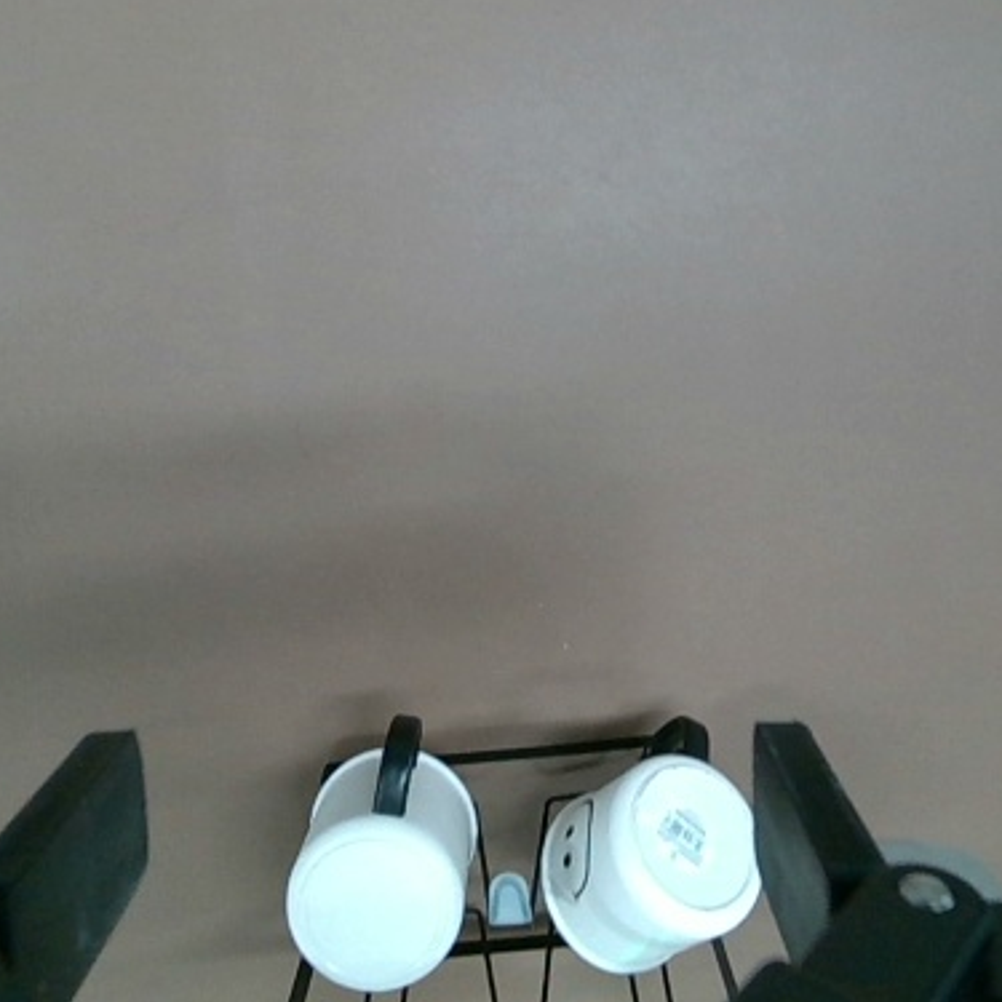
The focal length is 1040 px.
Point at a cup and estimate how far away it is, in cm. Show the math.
Position in the image: (391, 843)
Opposite edges: (311, 829), (466, 881)
Size in pixels = sqrt((466 - 311)^2 + (881 - 829)^2) = 163 px
Physical size: about 8.2 cm
Depth = focal length * physical size / size in pixels = 1040 * 8.2 / 163 = 52.3 cm
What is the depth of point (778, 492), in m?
0.639
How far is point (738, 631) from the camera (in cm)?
64.8
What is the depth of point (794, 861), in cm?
12.5
